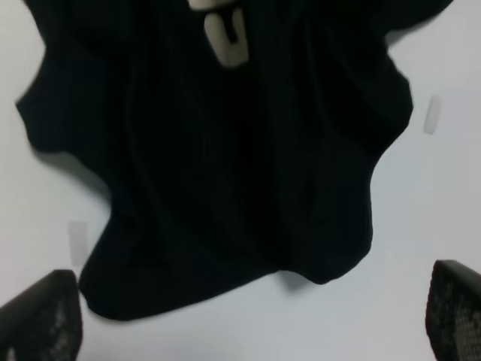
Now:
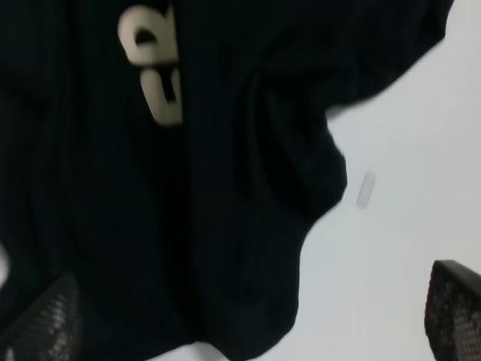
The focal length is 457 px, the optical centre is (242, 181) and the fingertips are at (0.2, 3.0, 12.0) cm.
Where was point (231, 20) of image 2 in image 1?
out of view
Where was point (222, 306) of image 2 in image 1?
[300, 233]
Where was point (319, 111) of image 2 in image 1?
[379, 36]
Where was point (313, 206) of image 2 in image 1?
[380, 134]
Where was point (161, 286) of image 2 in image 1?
[242, 221]
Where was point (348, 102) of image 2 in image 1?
[406, 27]
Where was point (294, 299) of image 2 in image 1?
[368, 226]
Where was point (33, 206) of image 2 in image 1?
[126, 151]
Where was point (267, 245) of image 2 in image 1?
[337, 175]
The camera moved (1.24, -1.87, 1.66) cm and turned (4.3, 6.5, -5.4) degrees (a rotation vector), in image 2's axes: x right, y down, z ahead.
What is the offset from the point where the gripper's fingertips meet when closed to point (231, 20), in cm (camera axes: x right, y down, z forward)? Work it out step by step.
Match in image 1: out of view, so can't triangulate
Estimated depth ≈ 27.3 cm
Right of the camera = (x − centre x) × depth / focal length = (231 − 242) × 27.3 / 457 = -0.7 cm
Down from the camera = (y − centre y) × depth / focal length = (20 − 181) × 27.3 / 457 = -9.6 cm
From the fingertips = (right, down, depth) − fingertips = (-0.7, -9.6, 27.3) − (0.2, 3.0, 12.0) = (-0.9, -12.6, 15.3) cm
Between the fingers? no
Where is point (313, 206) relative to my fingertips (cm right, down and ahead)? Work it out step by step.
Match in image 1: (380, 134)
Lens distortion: small
Without the rotation = (380, 134) rotated by (-4.3, -6.5, 5.4) degrees = (327, 180)
Disparity in y = 180 − 206 = -26 px
Pixels from centre = 180 − 181 = -1 px
Depth = (focal length × move down − pixels from centre × move ahead) / disparity = (457 × (-1.87) − (-1) × 1.66) / (-26) = (-854.59 − (-1.66)) / (-26) = -852.93 / (-26) = 32.8 cm
Right of the camera = (x − centre x) × depth / focal length = (313 − 242) × 32.8 / 457 = 5.1 cm
Down from the camera = (y − centre y) × depth / focal length = (206 − 181) × 32.8 / 457 = 1.8 cm
From the fingertips = (right, down, depth) − fingertips = (5.1, 1.8, 32.8) − (0.2, 3.0, 12.0) = (4.9, -1.2, 20.8) cm
Between the fingers? no
